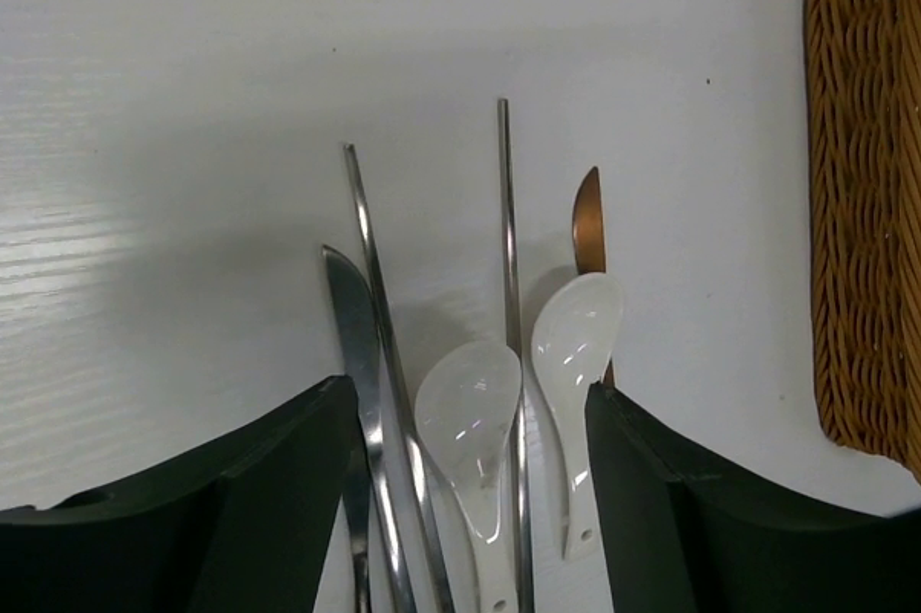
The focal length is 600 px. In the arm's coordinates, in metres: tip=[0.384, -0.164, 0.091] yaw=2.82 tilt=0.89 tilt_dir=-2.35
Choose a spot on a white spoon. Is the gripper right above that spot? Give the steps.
White spoon: pixel (467, 398)
Where the gripper would land: (374, 352)
Gap right in the picture ≈ 0.030 m
Gap up in the picture ≈ -0.016 m
Picture right, in the arm's axes = (cos(yaw), sin(yaw)) = (cos(2.82), sin(2.82)) = (-0.949, 0.316)
Picture up, in the arm's axes = (-sin(yaw), cos(yaw)) = (-0.316, -0.949)
Move = gap right × picture right + gap up × picture up = 0.030 × (-0.949, 0.316) + (-0.016) × (-0.316, -0.949) = (-0.023, 0.025) m
Target = tip + move = (0.384, -0.164) + (-0.023, 0.025) = (0.361, -0.139) m
Distance to move = √((-0.023)² + 0.025²) = 0.034 m
Lined up (within 0.02 m)? 0.034 ≥ 0.02, so no
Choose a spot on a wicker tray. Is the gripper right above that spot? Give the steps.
Wicker tray: pixel (892, 194)
Where the gripper would land: (374, 352)
Gap right in the picture ≈ 0.224 m
Gap up in the picture ≈ 0.063 m
Picture right, in the arm's axes = (cos(yaw), sin(yaw)) = (cos(2.82), sin(2.82)) = (-0.949, 0.316)
Picture up, in the arm's axes = (-sin(yaw), cos(yaw)) = (-0.316, -0.949)
Move = gap right × picture right + gap up × picture up = 0.224 × (-0.949, 0.316) + 0.063 × (-0.316, -0.949) = (-0.232, 0.011) m
Target = tip + move = (0.384, -0.164) + (-0.232, 0.011) = (0.152, -0.153) m
Distance to move = √((-0.232)² + 0.011²) = 0.232 m
Lined up (within 0.02 m)? 0.232 ≥ 0.02, so no
